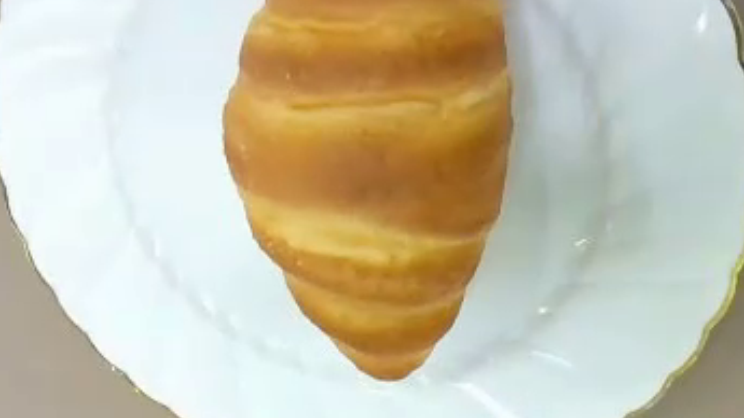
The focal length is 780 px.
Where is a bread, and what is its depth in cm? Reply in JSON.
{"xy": [372, 93], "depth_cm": 15.7}
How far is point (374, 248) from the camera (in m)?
0.173
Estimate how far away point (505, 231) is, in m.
0.214
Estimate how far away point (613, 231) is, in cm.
20.4
